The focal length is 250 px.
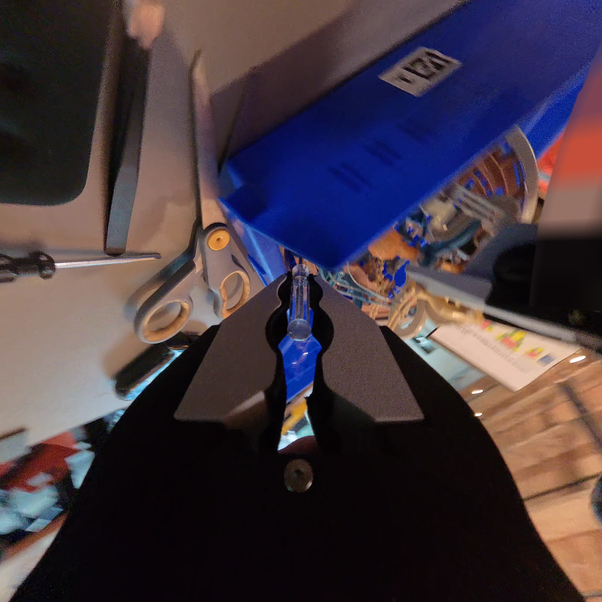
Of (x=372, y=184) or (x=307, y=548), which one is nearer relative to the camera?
(x=307, y=548)

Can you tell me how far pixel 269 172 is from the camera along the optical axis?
0.12 m

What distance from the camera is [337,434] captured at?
3.15 inches

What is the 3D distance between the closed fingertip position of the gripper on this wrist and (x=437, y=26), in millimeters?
195

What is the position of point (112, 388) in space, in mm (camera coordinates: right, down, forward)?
(-191, 89, 256)

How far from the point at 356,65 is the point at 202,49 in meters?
0.11

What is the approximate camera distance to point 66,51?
0.08m

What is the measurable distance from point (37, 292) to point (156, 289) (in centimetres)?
6.6

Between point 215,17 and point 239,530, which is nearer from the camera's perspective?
point 239,530

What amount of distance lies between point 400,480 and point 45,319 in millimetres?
208

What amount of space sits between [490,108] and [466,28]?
0.299ft

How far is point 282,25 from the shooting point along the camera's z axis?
12.3 centimetres

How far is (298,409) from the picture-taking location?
8.322 feet

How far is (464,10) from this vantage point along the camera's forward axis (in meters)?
0.17

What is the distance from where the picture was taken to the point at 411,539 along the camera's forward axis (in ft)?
0.14

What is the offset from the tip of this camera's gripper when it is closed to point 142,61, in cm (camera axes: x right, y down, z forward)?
(-6.2, -7.8, -5.4)

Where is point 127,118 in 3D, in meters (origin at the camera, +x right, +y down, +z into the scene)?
(-0.074, -0.077, 0.107)

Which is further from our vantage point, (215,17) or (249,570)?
(215,17)

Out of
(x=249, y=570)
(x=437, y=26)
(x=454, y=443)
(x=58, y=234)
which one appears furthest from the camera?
(x=437, y=26)

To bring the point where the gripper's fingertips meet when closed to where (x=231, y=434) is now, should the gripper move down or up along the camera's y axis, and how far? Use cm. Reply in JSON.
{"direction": "down", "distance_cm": 4.7}

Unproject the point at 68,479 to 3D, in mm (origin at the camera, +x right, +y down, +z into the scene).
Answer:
(-1461, 1119, 1586)

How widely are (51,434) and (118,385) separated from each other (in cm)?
9.1

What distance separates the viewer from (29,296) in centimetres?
14.0

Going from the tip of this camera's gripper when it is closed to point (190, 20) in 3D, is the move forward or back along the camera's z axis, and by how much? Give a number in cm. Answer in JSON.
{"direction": "back", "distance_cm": 5.0}

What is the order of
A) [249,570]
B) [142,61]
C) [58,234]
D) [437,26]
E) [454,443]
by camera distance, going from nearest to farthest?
[249,570] < [454,443] < [142,61] < [58,234] < [437,26]

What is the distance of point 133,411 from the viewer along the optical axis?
64mm

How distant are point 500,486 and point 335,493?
0.04 m
